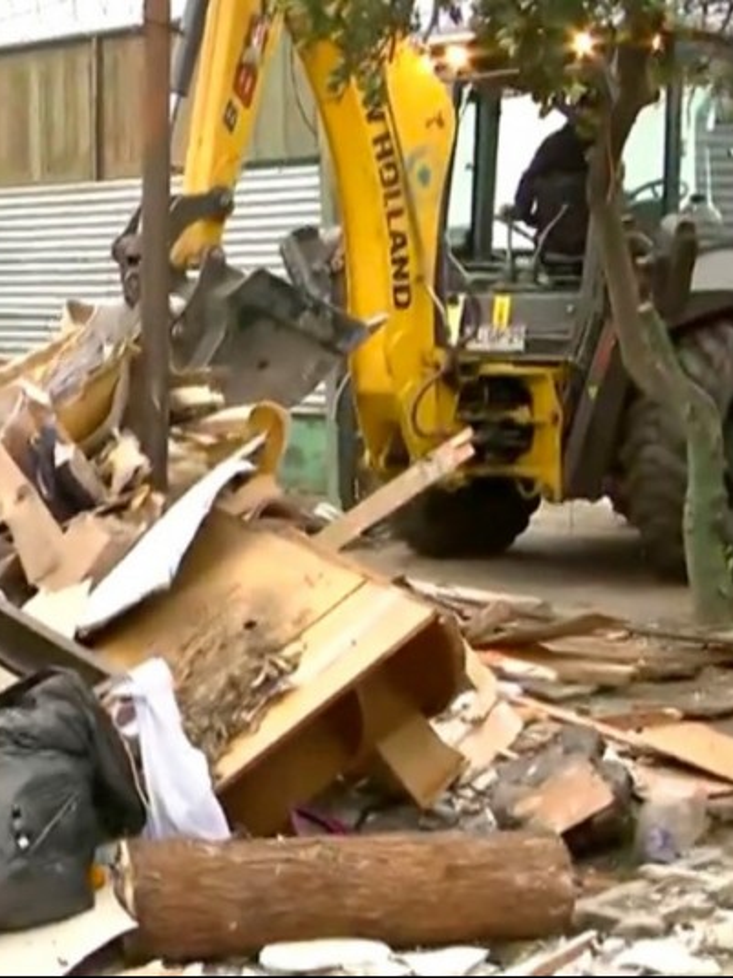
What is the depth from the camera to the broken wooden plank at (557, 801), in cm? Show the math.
Edges: (524, 827), (600, 770)
True size across the view: about 28.3 cm
Size in pixels = sqrt((600 - 524)^2 + (827 - 770)^2) = 95 px
Focal length: about 2280 px
Distance = focal length * true size / size in pixels = 2280 * 28.3 / 95 = 679.2 cm
